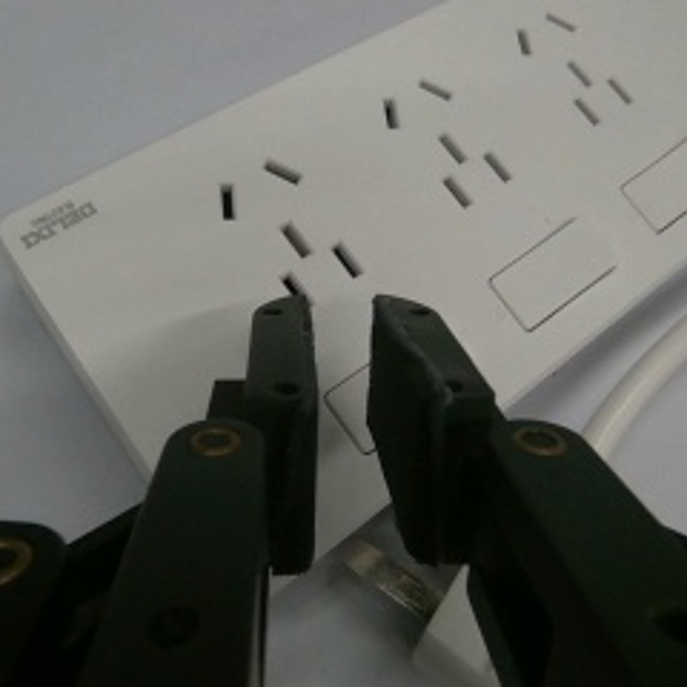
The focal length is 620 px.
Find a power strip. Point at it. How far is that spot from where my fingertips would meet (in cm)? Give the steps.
Where the fingertips would meet: at (353, 354), depth ≈ 11.2 cm
Power strip: at (496, 167), depth ≈ 14.1 cm
Ahead = object depth - fingertip depth = 14.1 - 11.2 = 2.9 cm
Right of the fingertips ≈ 3.5 cm
Down from the fingertips ≈ -4.2 cm
Total distance = sqrt(ahead^2 + right^2 + down^2) = sqrt(2.9^2 + 3.5^2 + (-4.2)^2) = 6.2 cm
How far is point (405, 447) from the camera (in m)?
0.083
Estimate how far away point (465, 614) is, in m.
0.104
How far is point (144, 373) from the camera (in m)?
0.115
